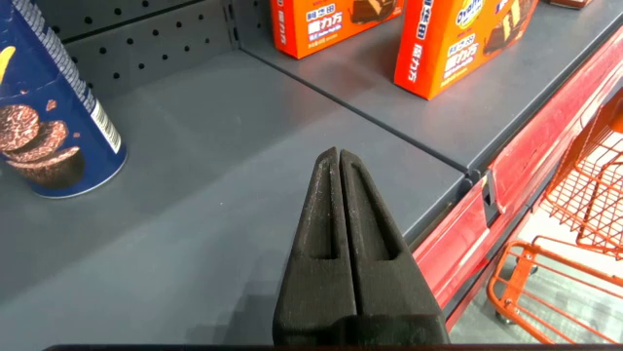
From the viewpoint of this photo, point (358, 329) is 0.060 metres away.
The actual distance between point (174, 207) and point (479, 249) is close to 0.209 metres.
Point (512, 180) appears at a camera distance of 0.242 metres.
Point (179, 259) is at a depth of 0.187 metres.
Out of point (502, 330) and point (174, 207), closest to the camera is point (174, 207).
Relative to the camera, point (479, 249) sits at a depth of 0.225 metres.
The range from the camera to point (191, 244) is 0.194 metres.
